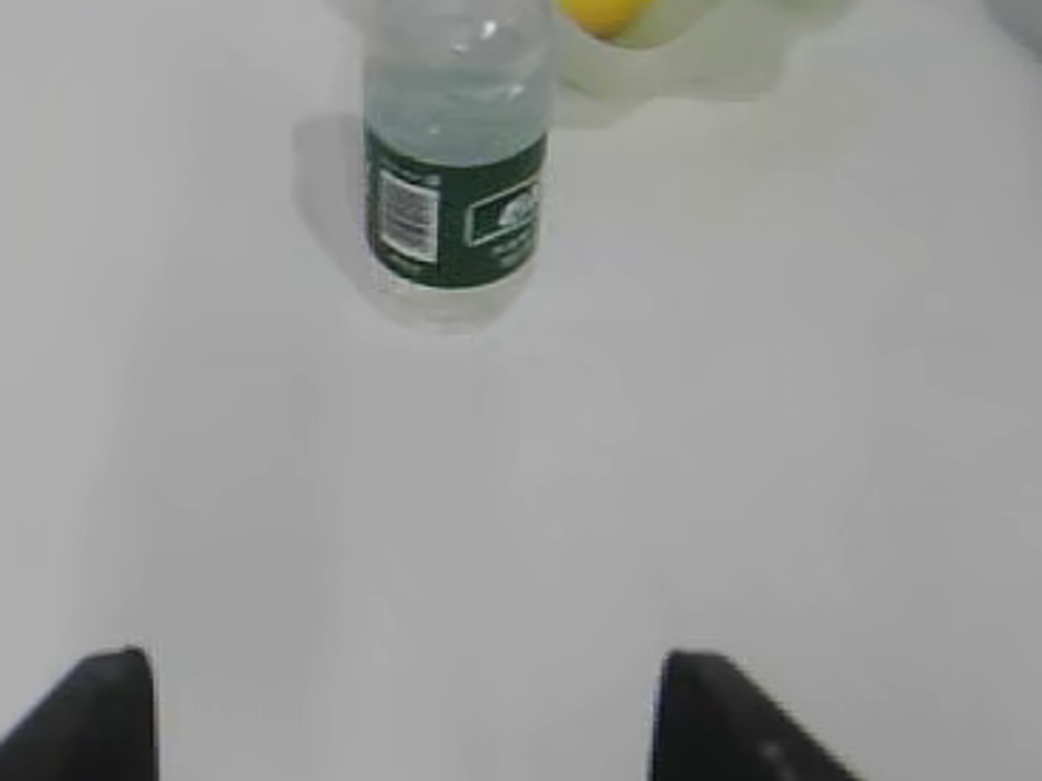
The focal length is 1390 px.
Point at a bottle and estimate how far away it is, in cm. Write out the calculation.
Position in the image: (461, 72)
Endpoints: (367, 56), (552, 56)
Apparent span = 552 - 367 = 185 px
Real span ≈ 5.4 cm
Depth = focal length × real span / apparent span = 1390 × 5.4 / 185 = 40.6 cm
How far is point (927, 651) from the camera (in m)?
0.395
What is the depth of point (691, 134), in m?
0.542
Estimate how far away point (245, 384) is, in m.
0.460
